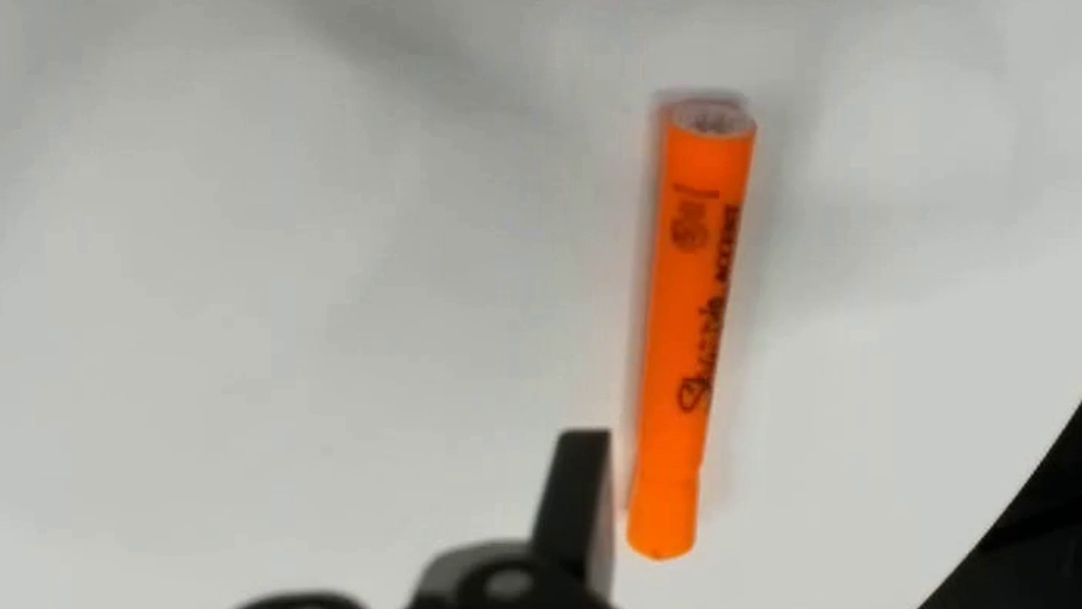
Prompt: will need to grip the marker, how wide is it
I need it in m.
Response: 0.017

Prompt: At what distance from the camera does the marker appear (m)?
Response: 0.238

